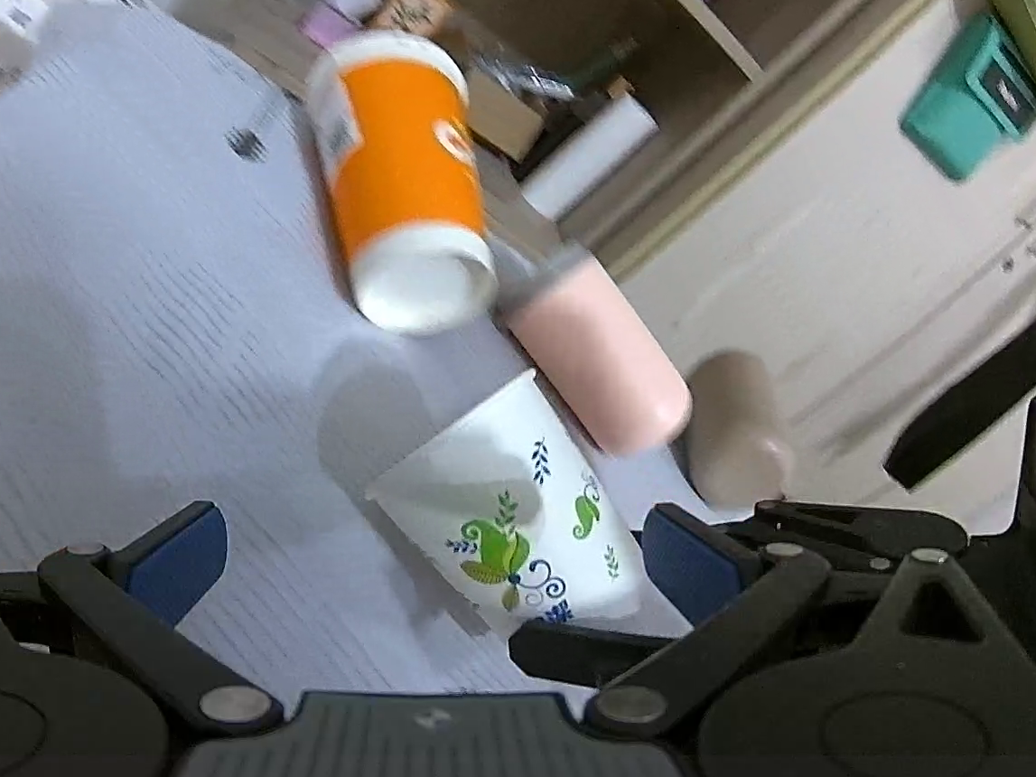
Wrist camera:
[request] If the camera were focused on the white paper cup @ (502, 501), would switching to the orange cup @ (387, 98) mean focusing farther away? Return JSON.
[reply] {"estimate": "yes"}
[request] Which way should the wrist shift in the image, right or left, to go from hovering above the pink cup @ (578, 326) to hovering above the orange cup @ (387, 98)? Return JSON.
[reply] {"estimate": "left"}
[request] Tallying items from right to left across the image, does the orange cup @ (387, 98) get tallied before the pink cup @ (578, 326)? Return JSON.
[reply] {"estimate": "no"}
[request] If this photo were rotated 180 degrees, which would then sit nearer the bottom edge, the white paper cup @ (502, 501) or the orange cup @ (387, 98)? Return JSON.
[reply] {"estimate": "the orange cup"}
